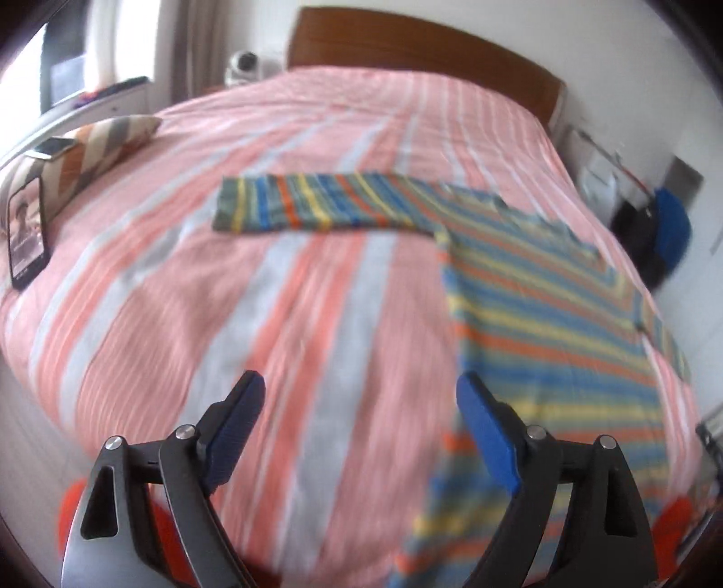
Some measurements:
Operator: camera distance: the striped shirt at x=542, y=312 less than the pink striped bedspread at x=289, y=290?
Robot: No.
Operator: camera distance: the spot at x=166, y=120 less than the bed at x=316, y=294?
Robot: No.
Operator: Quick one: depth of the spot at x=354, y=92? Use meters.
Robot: 0.977 m.
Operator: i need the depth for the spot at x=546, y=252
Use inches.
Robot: 13.9 in.
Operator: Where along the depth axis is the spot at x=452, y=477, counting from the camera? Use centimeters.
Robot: 14.2 cm.
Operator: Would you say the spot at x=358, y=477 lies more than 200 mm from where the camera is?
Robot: No.
